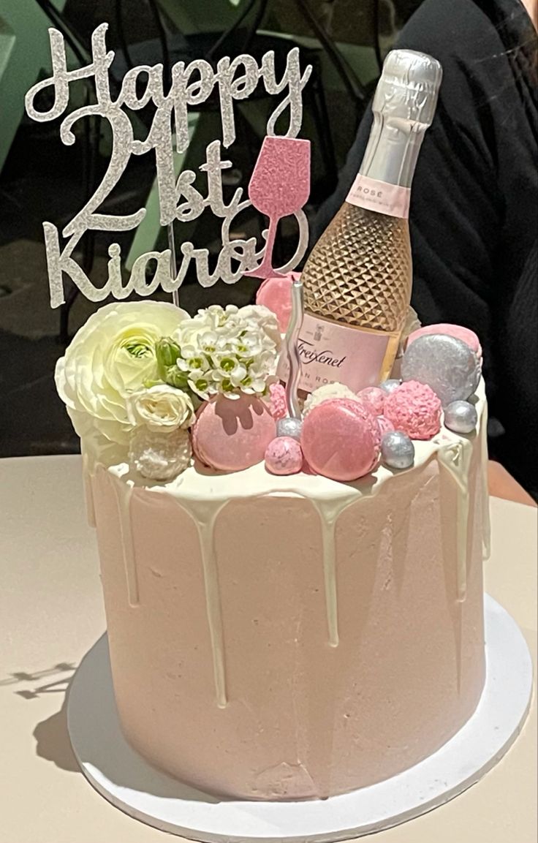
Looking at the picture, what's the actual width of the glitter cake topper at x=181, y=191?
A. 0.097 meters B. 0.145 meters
B.

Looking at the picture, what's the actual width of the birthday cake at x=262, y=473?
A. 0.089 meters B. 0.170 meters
B.

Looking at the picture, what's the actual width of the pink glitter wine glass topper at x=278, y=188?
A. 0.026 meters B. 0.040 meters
A.

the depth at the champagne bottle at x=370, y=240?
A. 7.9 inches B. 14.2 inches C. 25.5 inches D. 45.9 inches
C.

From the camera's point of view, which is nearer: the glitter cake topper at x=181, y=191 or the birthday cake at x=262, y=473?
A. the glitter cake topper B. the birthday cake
B.

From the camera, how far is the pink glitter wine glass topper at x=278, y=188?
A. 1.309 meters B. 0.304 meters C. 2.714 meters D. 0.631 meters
D.

